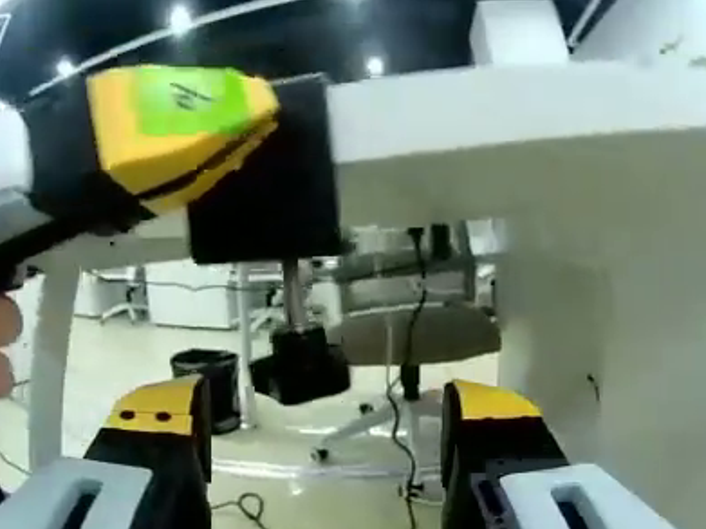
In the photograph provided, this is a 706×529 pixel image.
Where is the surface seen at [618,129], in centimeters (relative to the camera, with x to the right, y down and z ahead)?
(8.4, -3.7, 9.2)

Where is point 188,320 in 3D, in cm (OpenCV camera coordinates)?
(-128.6, 48.2, 282.0)

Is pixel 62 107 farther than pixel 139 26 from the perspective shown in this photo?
No

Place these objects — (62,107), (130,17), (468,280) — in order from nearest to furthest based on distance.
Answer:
(62,107)
(468,280)
(130,17)

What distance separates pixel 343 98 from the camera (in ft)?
0.34

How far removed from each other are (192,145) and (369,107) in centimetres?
5.3

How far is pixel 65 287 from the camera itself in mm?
431

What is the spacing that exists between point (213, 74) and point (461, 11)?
12.824 ft

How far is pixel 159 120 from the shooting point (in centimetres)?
7.4

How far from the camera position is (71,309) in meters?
0.44

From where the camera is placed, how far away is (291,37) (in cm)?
324.9

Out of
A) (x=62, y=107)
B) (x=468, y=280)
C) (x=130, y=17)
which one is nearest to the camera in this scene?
(x=62, y=107)

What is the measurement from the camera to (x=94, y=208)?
8.0 cm

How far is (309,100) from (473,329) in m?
0.93

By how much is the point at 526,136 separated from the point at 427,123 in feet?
0.10

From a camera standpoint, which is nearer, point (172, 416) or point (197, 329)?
point (172, 416)

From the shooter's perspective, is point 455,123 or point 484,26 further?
point 484,26

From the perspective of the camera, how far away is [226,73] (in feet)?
0.28

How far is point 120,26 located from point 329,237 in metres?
3.94

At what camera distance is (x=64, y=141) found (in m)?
0.06

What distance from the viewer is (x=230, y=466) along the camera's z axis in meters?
1.03

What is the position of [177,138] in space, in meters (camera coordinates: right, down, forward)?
(-0.039, -0.027, 0.076)

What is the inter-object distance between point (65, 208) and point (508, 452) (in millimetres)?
116
